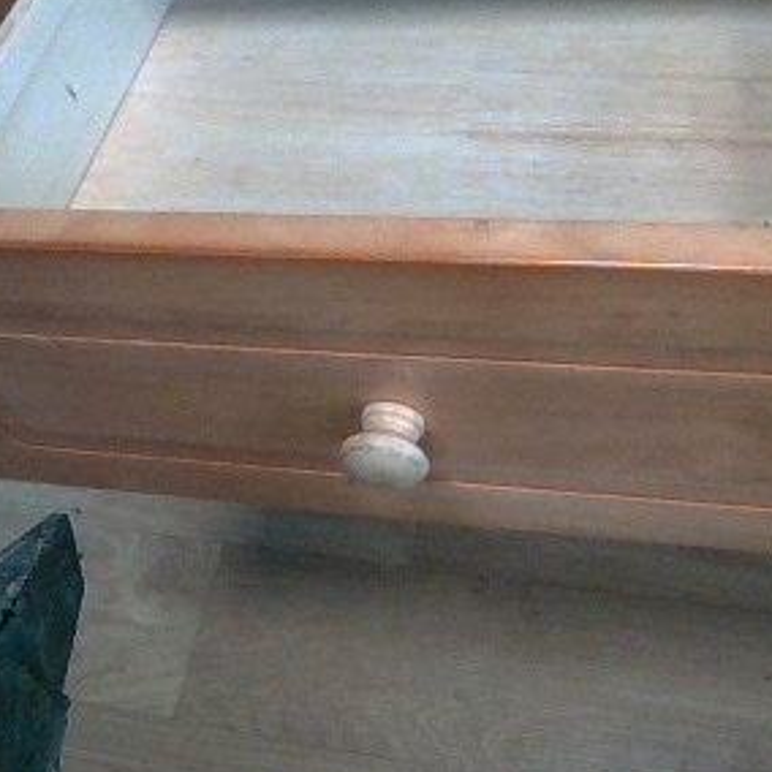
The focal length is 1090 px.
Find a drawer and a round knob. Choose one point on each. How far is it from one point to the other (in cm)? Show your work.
Drawer: at (615, 142), depth ≈ 41.4 cm
Round knob: at (387, 455), depth ≈ 29.7 cm
Gap across the image ≈ 13.3 cm
Depth gap = 41.4 − 29.7 = 11.7 cm
Total distance = √(gap across the image² + depth gap²) = √(13.3² + 11.7²) = 17.7 cm
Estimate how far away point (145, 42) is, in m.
0.499
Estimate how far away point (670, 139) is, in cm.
41.0
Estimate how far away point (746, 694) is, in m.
0.574
